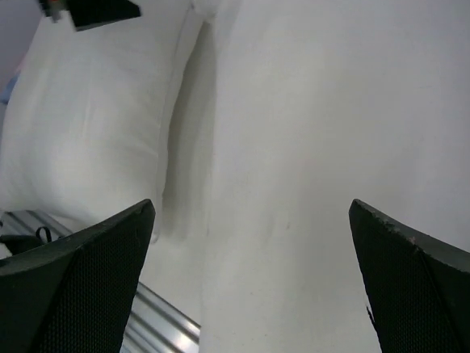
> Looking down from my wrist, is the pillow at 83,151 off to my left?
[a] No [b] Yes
b
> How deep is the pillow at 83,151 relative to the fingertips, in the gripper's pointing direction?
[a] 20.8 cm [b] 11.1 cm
a
